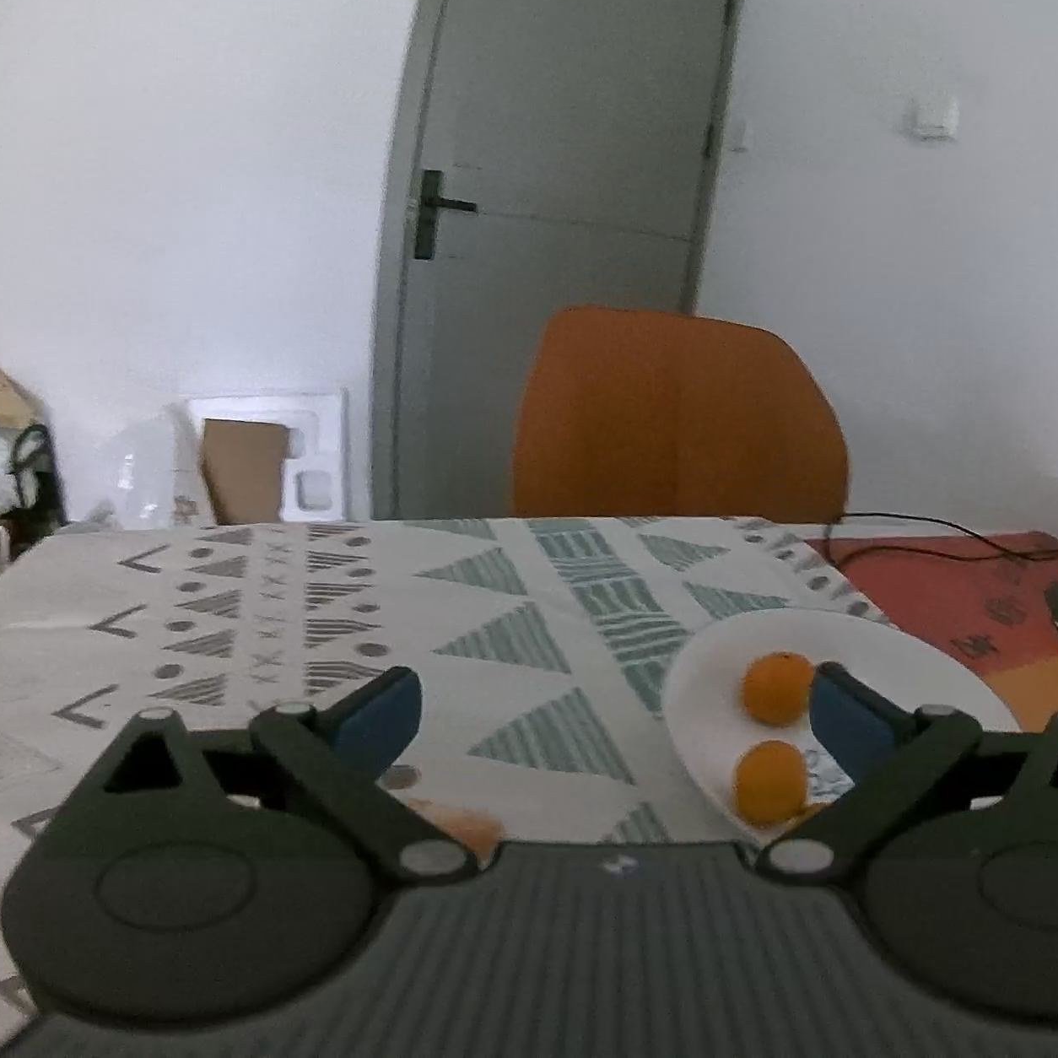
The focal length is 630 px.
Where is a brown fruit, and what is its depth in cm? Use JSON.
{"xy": [776, 686], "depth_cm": 31.7}
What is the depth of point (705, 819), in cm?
26.4
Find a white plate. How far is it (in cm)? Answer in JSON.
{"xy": [710, 728], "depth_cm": 29.9}
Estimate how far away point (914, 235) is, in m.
0.962
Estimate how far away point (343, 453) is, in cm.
154.9
